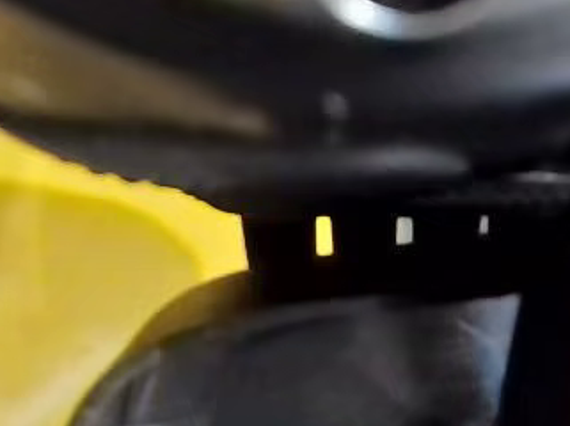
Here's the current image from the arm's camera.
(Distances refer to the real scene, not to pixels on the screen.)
Question: How far is the spot at pixel (x=137, y=36) from the spot at pixel (x=222, y=355)?
Answer: I'd say 48 millimetres.

Question: What's the distance to the spot at pixel (x=492, y=206) from the camera position?
Answer: About 63 millimetres from the camera.

Question: How far away from the viewer does the spot at pixel (x=222, y=355) sit?
Answer: That's 80 millimetres.

Question: nearer the camera? the spot at pixel (x=316, y=339) or the spot at pixel (x=263, y=174)
Answer: The spot at pixel (x=263, y=174) is closer.

Question: Find the depth of the spot at pixel (x=446, y=189).
Answer: Close to 60 millimetres.

Question: Give me the range from the camera to the spot at pixel (x=137, y=36).
Answer: It's roughly 45 millimetres from the lens.

Question: How much distance separates the camera from the spot at pixel (x=501, y=295)?
Answer: Somewhere near 64 millimetres.

Question: how far between the spot at pixel (x=263, y=174) and the spot at pixel (x=316, y=339)
Answer: Approximately 32 millimetres.

